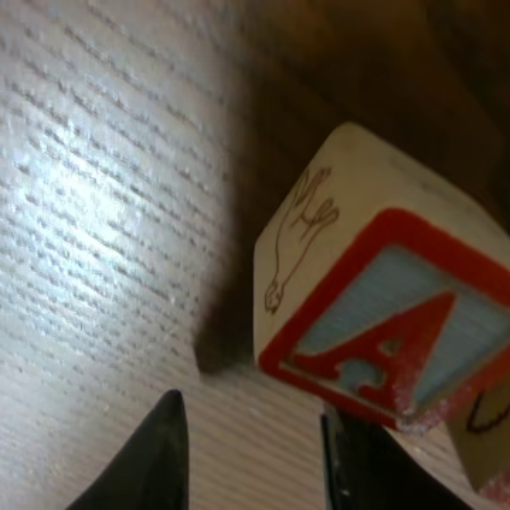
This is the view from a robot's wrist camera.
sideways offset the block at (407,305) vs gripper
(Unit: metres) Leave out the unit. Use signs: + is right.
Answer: 0.020
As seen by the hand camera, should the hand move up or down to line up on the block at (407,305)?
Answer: up
